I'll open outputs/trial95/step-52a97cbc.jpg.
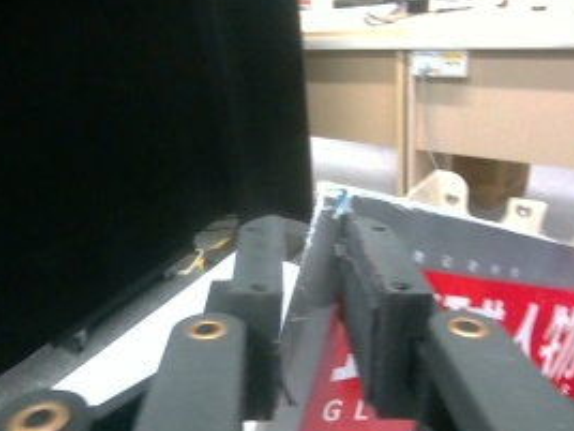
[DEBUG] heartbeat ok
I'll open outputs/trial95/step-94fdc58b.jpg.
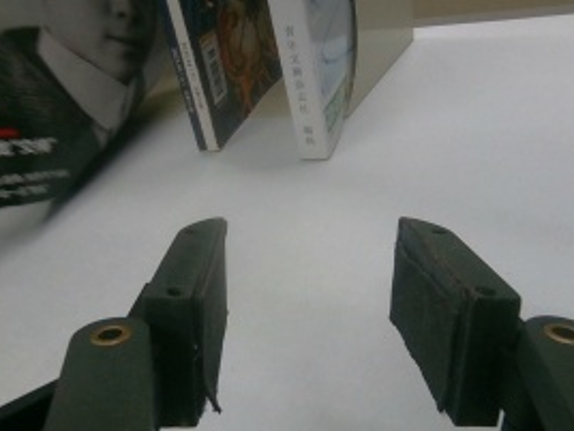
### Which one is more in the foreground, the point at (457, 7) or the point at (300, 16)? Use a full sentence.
In this photo, of the point at (457, 7) and the point at (300, 16), the one closer to the camera is the point at (300, 16).

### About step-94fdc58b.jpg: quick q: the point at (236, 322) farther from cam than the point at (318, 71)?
nope

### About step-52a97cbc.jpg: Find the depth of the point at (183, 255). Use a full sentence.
Relative to the camera, the point at (183, 255) sits at a depth of 170 centimeters.

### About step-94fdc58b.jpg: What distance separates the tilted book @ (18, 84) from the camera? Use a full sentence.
Along the camera's viewing axis, the tilted book @ (18, 84) is 23 centimeters out.

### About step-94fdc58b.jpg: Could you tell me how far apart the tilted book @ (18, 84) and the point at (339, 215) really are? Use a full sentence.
distance from the tilted book @ (18, 84) to the point at (339, 215) is roughly 17 centimeters

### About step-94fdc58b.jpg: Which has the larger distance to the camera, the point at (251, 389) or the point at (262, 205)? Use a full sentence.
Between the point at (251, 389) and the point at (262, 205), the object deeper in the scene is the point at (262, 205).

